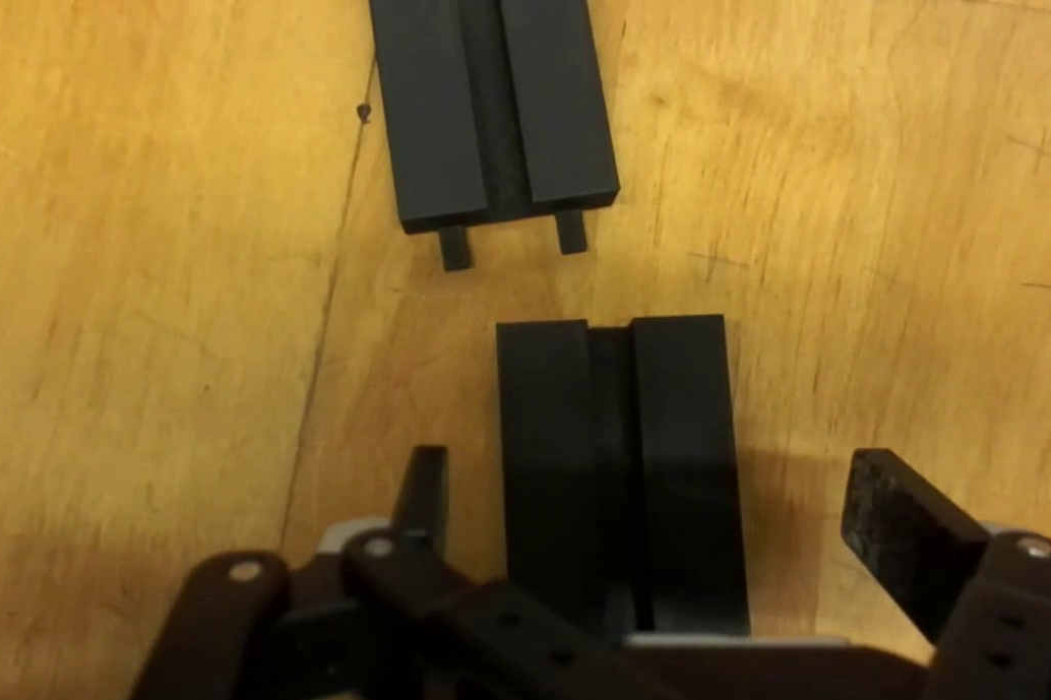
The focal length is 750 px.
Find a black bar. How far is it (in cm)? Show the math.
Location: (680, 346)
Endpoints: (643, 480), (736, 473)
Span in the image = √((736 - 643)² + (480 - 473)²) = 93 px
Real span ≈ 2.5 cm
Distance = focal length × real span / span in the image = 750 × 2.5 / 93 = 20.2 cm
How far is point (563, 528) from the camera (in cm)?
19.9
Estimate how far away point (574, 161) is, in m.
0.22
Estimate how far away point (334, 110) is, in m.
0.23
